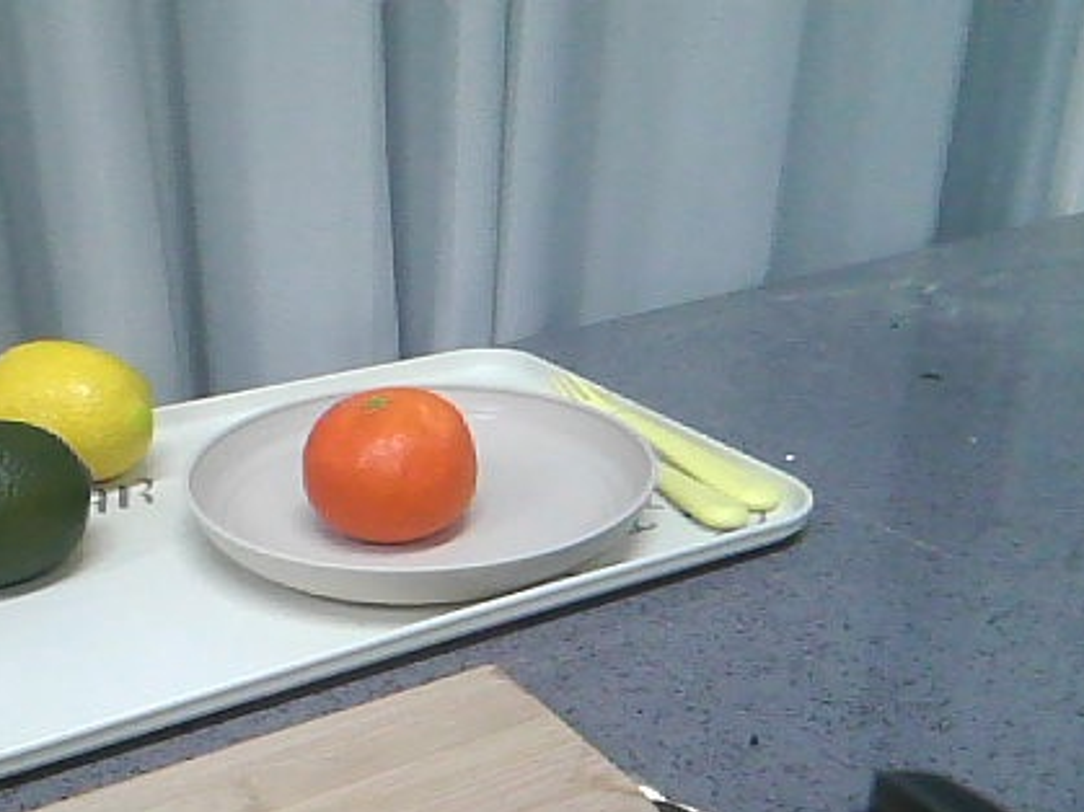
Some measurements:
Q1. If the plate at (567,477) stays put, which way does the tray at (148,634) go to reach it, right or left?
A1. Right

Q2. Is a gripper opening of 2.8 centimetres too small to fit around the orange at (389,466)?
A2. Yep

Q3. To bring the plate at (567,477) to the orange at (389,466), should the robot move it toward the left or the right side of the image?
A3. Left

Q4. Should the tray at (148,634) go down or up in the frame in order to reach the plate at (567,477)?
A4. Up

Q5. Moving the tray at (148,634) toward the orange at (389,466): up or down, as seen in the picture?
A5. Up

